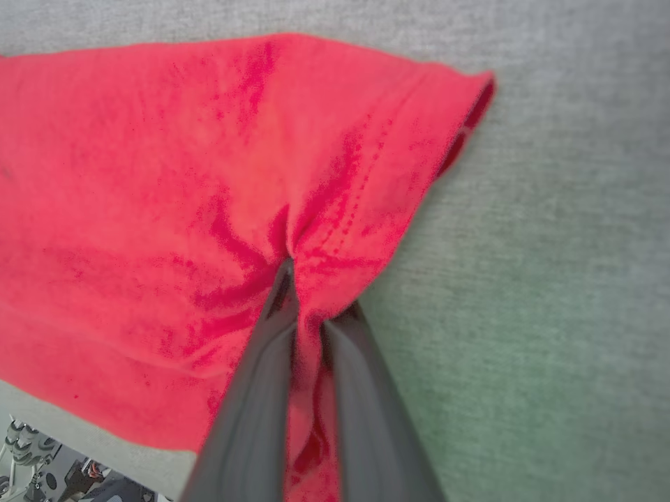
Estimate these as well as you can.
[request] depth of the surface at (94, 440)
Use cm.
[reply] 15.6 centimetres
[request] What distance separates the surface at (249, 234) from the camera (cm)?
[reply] 10.1 centimetres
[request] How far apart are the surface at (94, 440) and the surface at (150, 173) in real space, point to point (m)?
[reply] 0.141 metres
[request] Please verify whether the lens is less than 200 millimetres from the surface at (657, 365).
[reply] yep
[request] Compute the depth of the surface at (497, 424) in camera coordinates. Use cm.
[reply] 9.4 centimetres
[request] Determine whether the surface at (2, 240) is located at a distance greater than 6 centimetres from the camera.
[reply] yep
